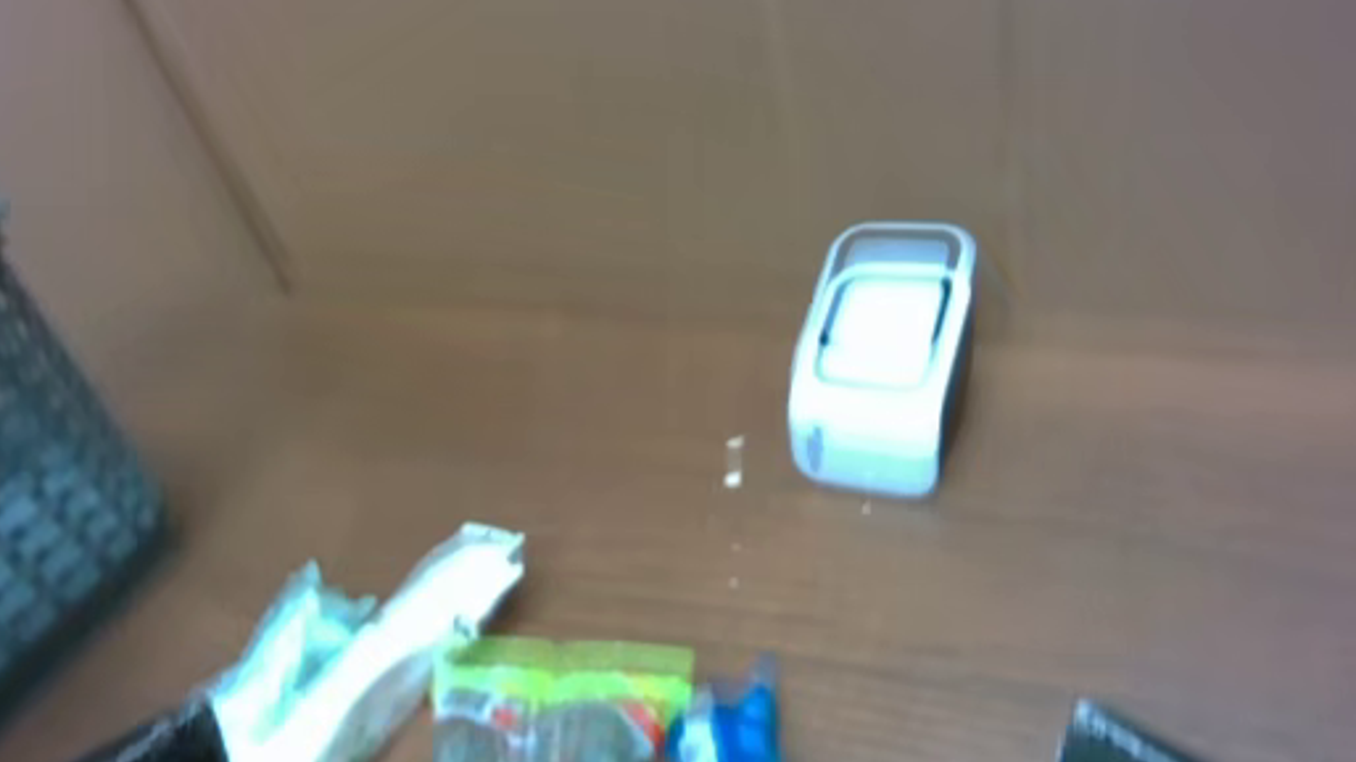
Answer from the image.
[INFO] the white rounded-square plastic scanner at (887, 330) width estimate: 99 millimeters
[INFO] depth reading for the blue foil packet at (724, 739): 377 millimeters
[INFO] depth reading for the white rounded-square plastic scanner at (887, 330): 508 millimeters
